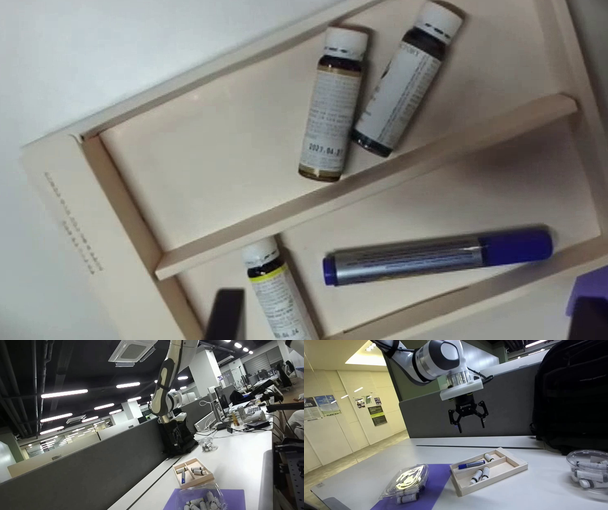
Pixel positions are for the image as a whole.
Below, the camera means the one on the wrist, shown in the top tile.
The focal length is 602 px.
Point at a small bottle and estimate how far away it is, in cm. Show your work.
Location: (285, 308)
Edge pixels: (261, 309), (299, 292)
Size in the image = √((299 − 261)² + (309 − 292)²) = 42 px
Real size ≈ 2.4 cm
Distance from the camera = focal length × real size ÷ size in the image = 602 × 2.4 ÷ 42 = 34.4 cm
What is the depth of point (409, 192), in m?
0.342
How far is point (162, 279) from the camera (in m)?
0.347
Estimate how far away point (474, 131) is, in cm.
32.1
